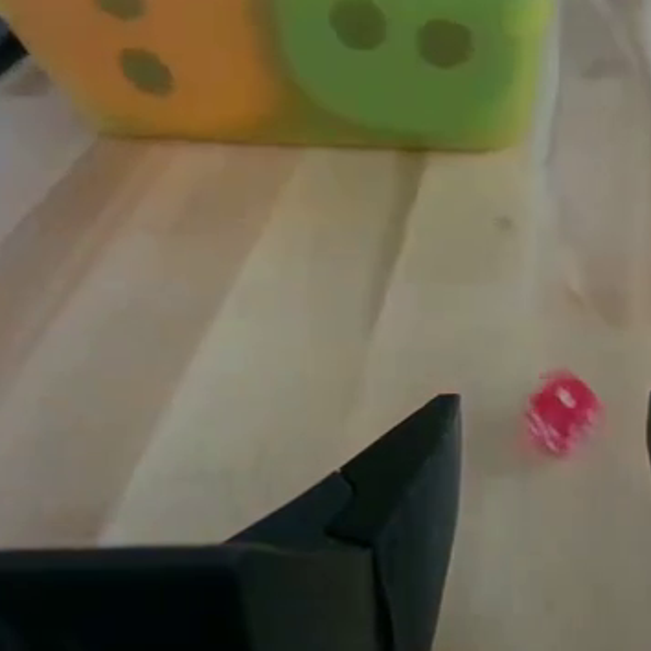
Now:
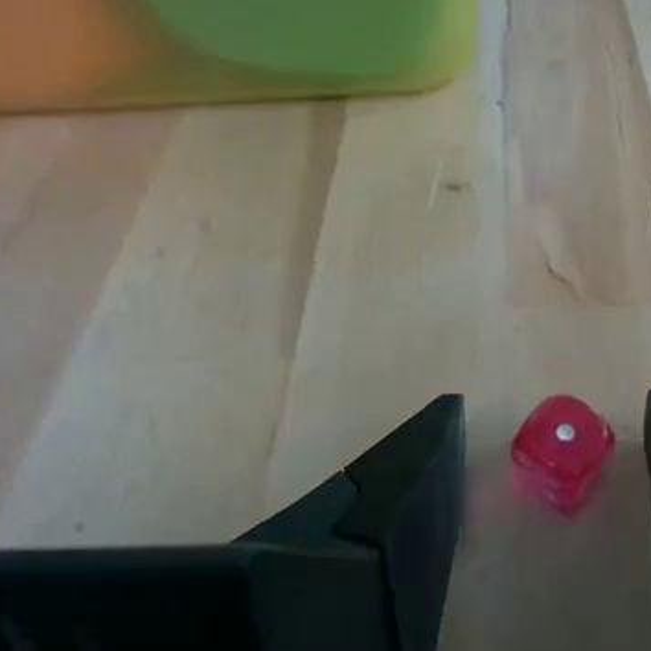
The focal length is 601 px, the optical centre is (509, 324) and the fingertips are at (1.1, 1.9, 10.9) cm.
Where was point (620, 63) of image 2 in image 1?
[644, 142]
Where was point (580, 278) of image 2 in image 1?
[591, 301]
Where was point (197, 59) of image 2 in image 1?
[322, 113]
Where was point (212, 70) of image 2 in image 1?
[327, 121]
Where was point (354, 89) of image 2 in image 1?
[433, 144]
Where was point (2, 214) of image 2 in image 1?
[165, 219]
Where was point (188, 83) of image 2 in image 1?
[312, 129]
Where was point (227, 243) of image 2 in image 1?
[328, 254]
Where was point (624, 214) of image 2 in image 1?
[631, 258]
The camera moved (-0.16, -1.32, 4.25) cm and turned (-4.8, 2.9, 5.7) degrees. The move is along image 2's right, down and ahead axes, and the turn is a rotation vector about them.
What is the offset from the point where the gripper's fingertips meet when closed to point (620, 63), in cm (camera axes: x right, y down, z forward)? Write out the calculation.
Same point in image 1: (644, 142)
Lens distortion: small
Corrected for the turn = (644, 142) rotated by (4.8, -2.9, -5.7) degrees = (594, 76)
Parallax in x = 594 − 620 = -26 px
Pixels from centre = 594 − 509 = 85 px
Depth = (focal length × move right − pixels from centre × move ahead) / parallax = (601 × (-0.16) − 85 × 4.25) / (-26) = (-96.16 − 361.25) / (-26) = -457.41 / (-26) = 17.6 cm
Right of the camera = (x − centre x) × depth / focal length = (620 − 509) × 17.6 / 601 = 3.3 cm
Down from the camera = (y − centre y) × depth / focal length = (63 − 324) × 17.6 / 601 = -7.6 cm
Offset = (right, down, depth) − fingertips = (3.3, -7.6, 17.6) − (1.1, 1.9, 10.9) = (2.2, -9.5, 6.7) cm
If I closed now, would that point be between the fingertips? no
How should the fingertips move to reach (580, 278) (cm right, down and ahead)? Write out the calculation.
Same point in image 1: (591, 301)
Lens distortion: small
Corrected for the turn = (591, 301) rotated by (4.8, -2.9, -5.7) degrees = (556, 244)
Parallax in y = 244 − 278 = -34 px
Pixels from centre = 244 − 324 = -80 px
Depth = (focal length × move down − pixels from centre × move ahead) / parallax = (601 × (-1.32) − (-80) × 4.25) / (-34) = (-793.32 − (-340)) / (-34) = -453.32 / (-34) = 13.3 cm
Right of the camera = (x − centre x) × depth / focal length = (580 − 509) × 13.3 / 601 = 1.6 cm
Down from the camera = (y − centre y) × depth / focal length = (278 − 324) × 13.3 / 601 = -1.0 cm
Offset = (right, down, depth) − fingertips = (1.6, -1.0, 13.3) − (1.1, 1.9, 10.9) = (0.5, -2.9, 2.4) cm
If I closed now, would that point be between the fingertips? no
